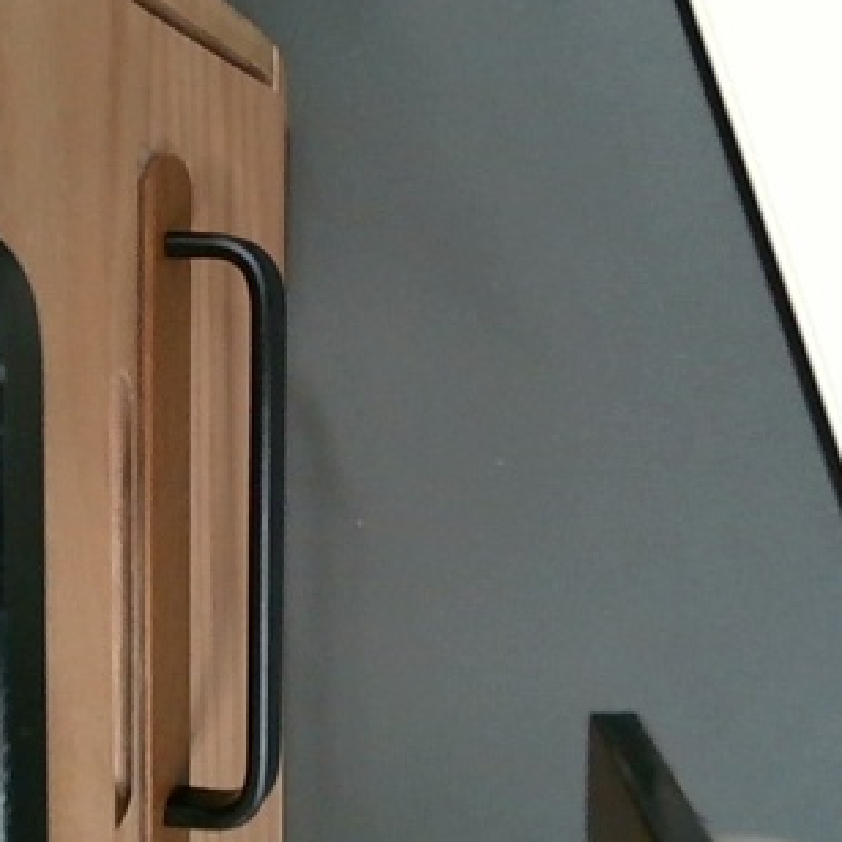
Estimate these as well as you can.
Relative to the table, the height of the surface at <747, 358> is 0 centimeters.
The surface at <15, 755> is 28 centimeters above the table.
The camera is 40 centimeters above the table.
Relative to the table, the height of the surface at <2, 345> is 28 centimeters.
